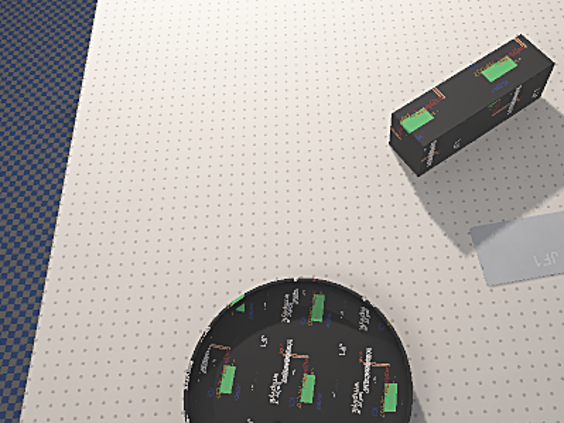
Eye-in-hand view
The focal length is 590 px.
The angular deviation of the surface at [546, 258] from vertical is 90 deg.
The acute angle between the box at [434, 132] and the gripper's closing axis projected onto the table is 33 deg.
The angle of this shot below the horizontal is 63 deg.
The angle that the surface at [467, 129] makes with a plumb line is 1 deg.
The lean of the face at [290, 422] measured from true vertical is 90 deg.
